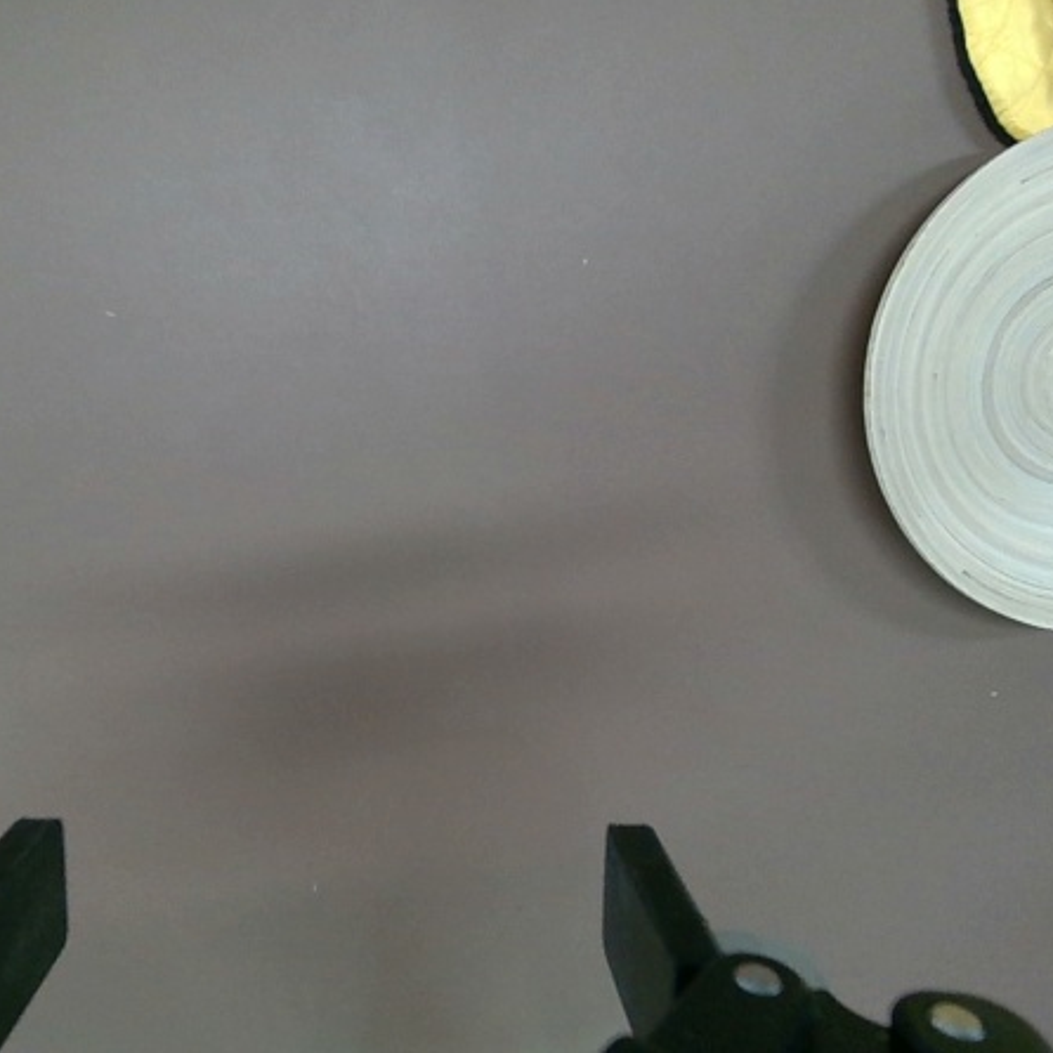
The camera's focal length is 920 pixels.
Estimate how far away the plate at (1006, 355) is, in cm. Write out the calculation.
Physical size ≈ 26.7 cm
Edge pixels: (1004, 152), (1004, 615)
Size in pixels = 615 − 152 = 463 px
Depth = focal length × physical size / size in pixels = 920 × 26.7 / 463 = 53.1 cm
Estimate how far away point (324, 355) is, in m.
0.54
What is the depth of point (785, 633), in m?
0.57
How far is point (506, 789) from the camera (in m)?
0.59
